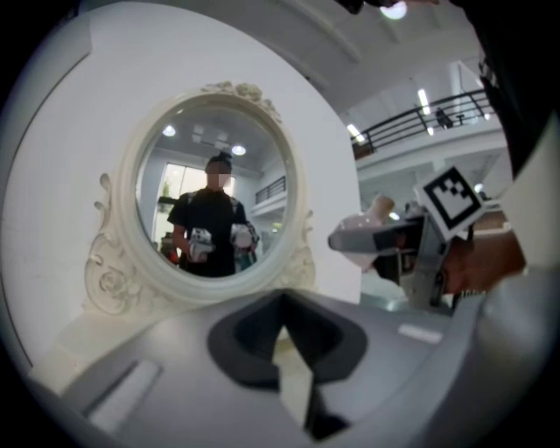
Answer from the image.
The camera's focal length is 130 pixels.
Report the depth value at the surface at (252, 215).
Roughly 0.386 m
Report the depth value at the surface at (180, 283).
Roughly 0.228 m
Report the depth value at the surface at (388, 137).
Roughly 2.234 m
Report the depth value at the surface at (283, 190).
Roughly 0.456 m
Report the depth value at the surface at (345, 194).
Roughly 0.716 m
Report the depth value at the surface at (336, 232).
Roughly 0.173 m
